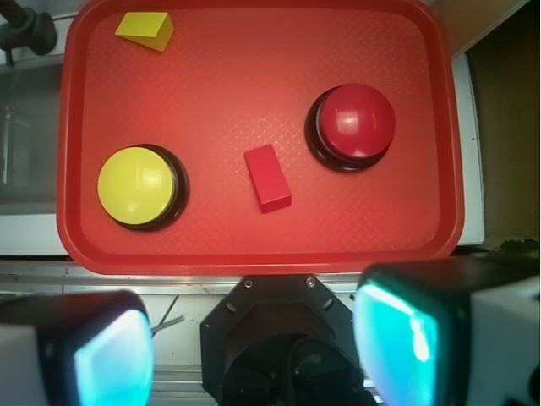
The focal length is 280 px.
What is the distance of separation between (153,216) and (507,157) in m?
0.355

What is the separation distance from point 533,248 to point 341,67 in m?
0.262

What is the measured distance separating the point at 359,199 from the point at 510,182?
0.513ft

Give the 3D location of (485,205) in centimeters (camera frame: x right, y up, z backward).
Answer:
(25.7, 0.1, -29.5)

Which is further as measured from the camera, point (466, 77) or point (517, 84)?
point (466, 77)

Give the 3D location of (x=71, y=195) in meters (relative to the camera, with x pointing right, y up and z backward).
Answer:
(-0.185, 0.011, -0.269)

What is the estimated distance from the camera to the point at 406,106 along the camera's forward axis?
0.956ft

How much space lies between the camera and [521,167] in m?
0.248

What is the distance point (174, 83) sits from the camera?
0.285 m

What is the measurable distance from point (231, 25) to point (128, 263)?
0.268 meters

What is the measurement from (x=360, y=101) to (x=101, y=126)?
257 mm

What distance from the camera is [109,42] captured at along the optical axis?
11.21 inches

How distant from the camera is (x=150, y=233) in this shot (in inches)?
10.91

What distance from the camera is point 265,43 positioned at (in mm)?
290

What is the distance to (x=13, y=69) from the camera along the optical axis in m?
0.285

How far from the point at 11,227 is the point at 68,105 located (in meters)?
0.146

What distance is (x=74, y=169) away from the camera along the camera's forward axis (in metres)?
0.273

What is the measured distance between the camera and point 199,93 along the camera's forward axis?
285 millimetres

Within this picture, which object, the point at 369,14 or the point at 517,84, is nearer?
the point at 517,84

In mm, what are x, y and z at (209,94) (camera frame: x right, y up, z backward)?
(-49, 116, -285)
